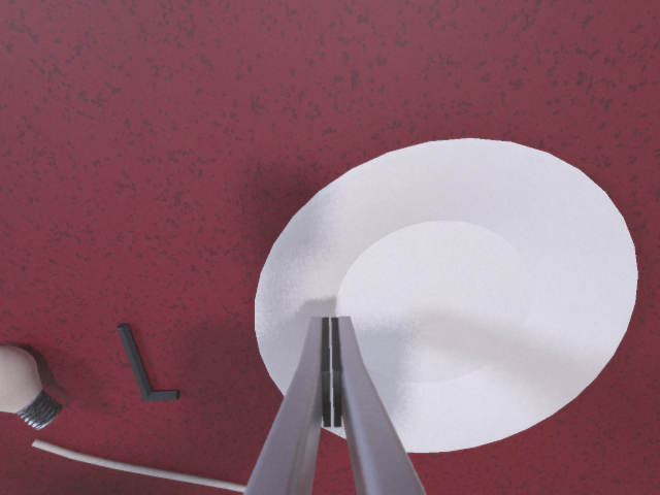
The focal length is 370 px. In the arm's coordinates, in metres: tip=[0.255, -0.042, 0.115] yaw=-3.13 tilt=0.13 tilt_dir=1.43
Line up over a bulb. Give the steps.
Bulb: at (25, 389)
Where the gripper would land: (331, 290)
Error right in the picture ≈ -0.142 m
Error up in the picture ≈ -0.043 m
Picture right, in the arm's axes = (cos(yaw), sin(yaw)) = (cos(-3.13), sin(-3.13)) = (-1.000, -0.012)
Picture up, in the arm's axes = (-sin(yaw), cos(yaw)) = (0.012, -1.000)
Move = error right * picture right + error up * picture up = -0.142 * (-1.000, -0.012) + (-0.043) * (0.012, -1.000) = (0.141, 0.045) m
Goal = tip + move = (0.255, -0.042) + (0.141, 0.045) = (0.396, 0.003) m
Distance to move = sqrt(0.141^2 + 0.045^2) = 0.148 m
Lined up before the move (within 0.02 m)? 0.148 >= 0.02, so no
